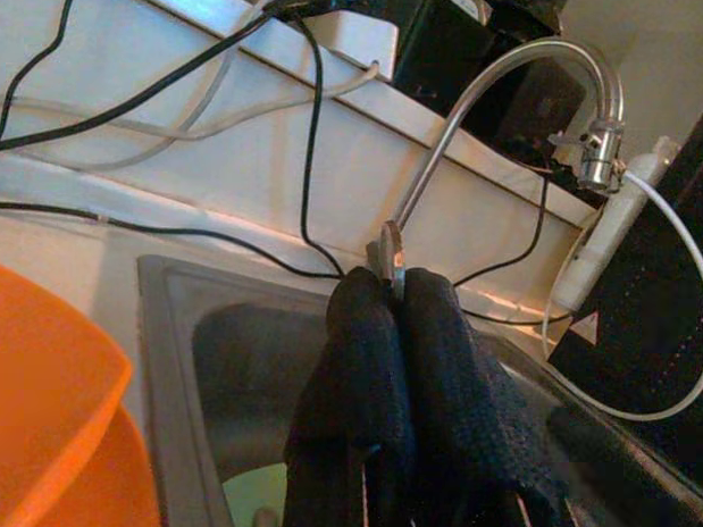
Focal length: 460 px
So how far away from us is the surface at x=164, y=241 in this picture? No need to be exact. Tell me briefly.
Roughly 46 centimetres.

So how far away from us is the surface at x=214, y=502 in this picture? No need to be exact. Tell me briefly.
Roughly 22 centimetres.

So how far away from us is the surface at x=290, y=222 in this picture? No need to be exact. Tell me briefly.
Roughly 54 centimetres.

So how far away from us is the surface at x=646, y=337 in this picture? No need to be exact. Tell me briefly.
Roughly 56 centimetres.

So how far away from us is the surface at x=352, y=306 in this picture? No need to be exact. Tell me briefly.
Roughly 8 centimetres.

